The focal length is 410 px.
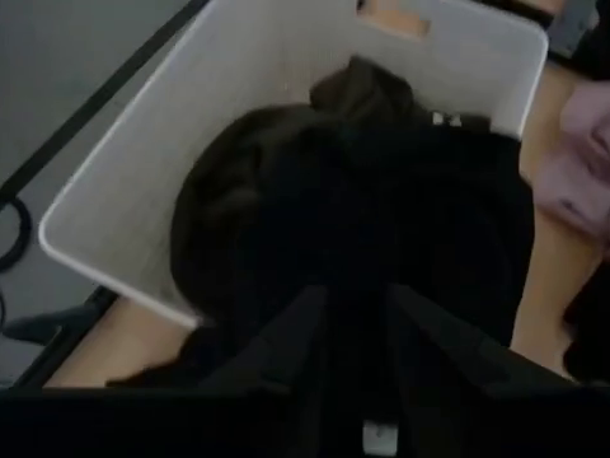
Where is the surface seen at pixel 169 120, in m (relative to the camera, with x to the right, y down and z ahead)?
(-0.129, -0.104, 0.397)

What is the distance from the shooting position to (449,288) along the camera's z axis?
0.298m

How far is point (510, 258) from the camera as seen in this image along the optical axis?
297 millimetres

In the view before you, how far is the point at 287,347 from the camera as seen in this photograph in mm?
70

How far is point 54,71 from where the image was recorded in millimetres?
1839

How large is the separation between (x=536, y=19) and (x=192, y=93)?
592mm

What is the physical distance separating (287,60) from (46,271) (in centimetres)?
136.7

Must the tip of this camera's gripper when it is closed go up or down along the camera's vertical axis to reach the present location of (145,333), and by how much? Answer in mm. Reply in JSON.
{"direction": "down", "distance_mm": 102}

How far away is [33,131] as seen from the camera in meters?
1.721

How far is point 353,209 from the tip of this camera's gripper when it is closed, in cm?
21.9

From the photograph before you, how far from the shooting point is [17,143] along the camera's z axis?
1.700 metres

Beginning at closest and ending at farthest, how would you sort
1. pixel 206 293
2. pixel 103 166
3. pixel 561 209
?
1. pixel 103 166
2. pixel 206 293
3. pixel 561 209

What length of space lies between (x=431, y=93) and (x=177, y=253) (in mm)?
337

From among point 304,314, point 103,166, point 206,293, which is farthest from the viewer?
point 206,293

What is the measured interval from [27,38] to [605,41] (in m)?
2.227

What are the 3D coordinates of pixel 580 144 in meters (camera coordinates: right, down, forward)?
(0.366, -0.113, 0.530)

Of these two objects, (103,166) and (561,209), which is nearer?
(103,166)

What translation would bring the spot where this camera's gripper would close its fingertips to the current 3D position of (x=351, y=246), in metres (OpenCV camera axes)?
(0.021, -0.007, 0.202)

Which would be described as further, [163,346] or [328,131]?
[163,346]

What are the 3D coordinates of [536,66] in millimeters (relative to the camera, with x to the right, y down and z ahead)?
(205, -143, 354)

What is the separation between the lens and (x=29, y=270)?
1500 mm

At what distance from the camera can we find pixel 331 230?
1.036 ft

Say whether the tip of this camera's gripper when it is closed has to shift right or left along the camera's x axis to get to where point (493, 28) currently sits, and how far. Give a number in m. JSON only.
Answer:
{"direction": "right", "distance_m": 0.165}

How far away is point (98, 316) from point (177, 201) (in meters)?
0.175

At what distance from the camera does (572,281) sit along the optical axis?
1.622 feet

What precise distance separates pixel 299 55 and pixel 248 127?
0.504 feet

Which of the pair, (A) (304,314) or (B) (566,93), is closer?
(A) (304,314)
